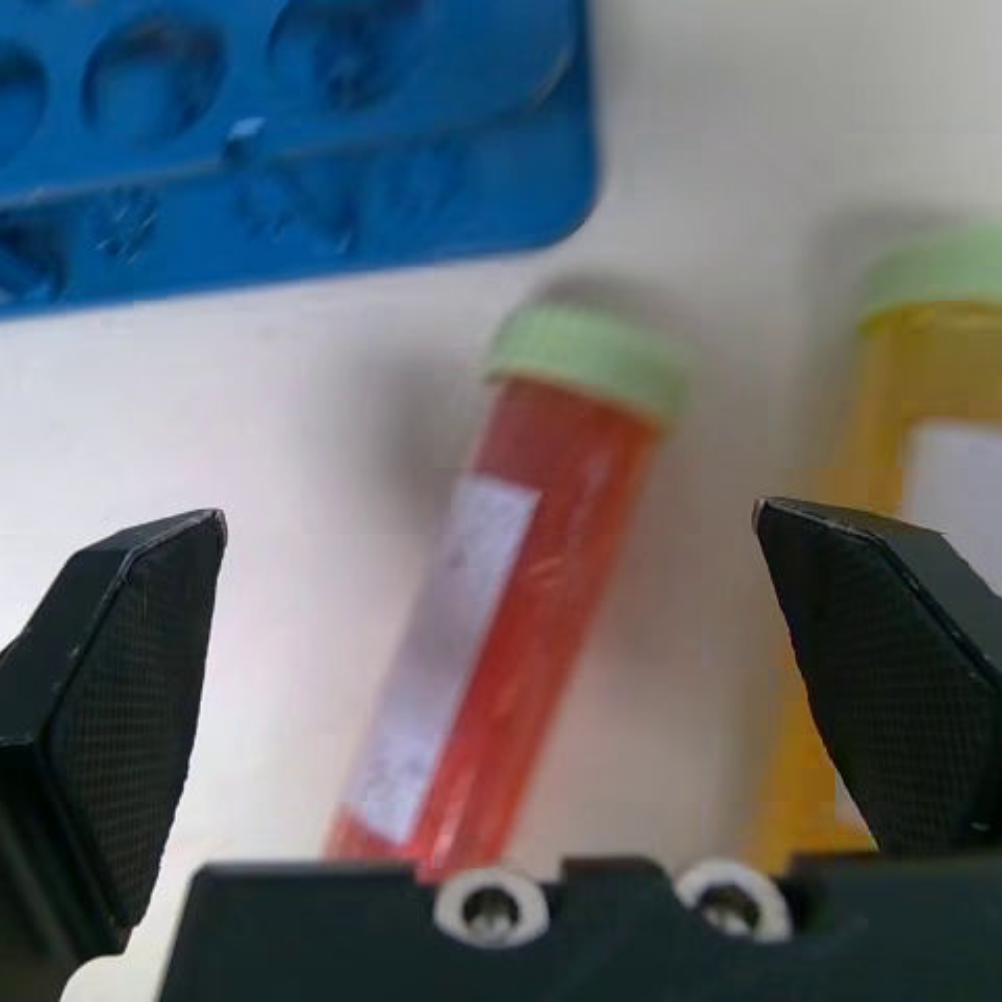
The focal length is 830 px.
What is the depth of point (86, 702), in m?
0.067
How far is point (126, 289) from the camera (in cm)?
17.5
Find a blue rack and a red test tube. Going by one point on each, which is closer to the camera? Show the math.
Blue rack: at (395, 178), depth ≈ 15.5 cm
Red test tube: at (499, 629), depth ≈ 12.3 cm
Compare the depths: 12.3 < 15.5
Closer to the camera: red test tube
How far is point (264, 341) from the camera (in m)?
0.170
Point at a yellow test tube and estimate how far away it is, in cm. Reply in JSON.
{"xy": [936, 460], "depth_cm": 11.4}
